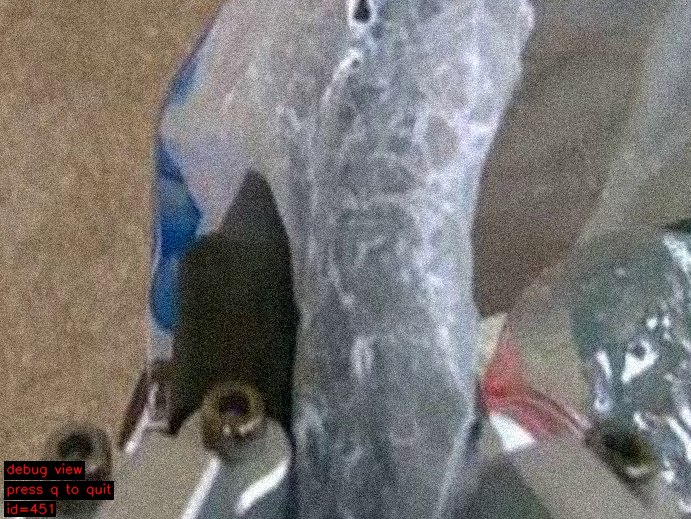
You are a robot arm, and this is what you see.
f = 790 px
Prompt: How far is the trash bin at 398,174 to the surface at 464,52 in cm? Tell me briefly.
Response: Straight line: 1.5 cm.

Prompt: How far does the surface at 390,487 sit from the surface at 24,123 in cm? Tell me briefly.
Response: Around 41.9 cm.

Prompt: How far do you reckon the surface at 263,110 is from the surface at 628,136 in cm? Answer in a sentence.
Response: It's about 12.9 cm.

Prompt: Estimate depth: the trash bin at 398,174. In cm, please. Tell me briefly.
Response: 9.6 cm, roughly.

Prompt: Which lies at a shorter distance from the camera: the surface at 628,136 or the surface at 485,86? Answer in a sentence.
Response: The closer one is the surface at 485,86.

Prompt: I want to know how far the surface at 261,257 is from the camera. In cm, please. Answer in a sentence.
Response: The surface at 261,257 sits about 10.9 cm away.

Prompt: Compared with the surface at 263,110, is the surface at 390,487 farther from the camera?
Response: no

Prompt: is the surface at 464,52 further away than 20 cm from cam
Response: no

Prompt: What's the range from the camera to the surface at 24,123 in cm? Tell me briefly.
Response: Roughly 45.2 cm.

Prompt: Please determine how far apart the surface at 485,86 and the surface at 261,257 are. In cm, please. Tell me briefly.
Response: About 3.4 cm.

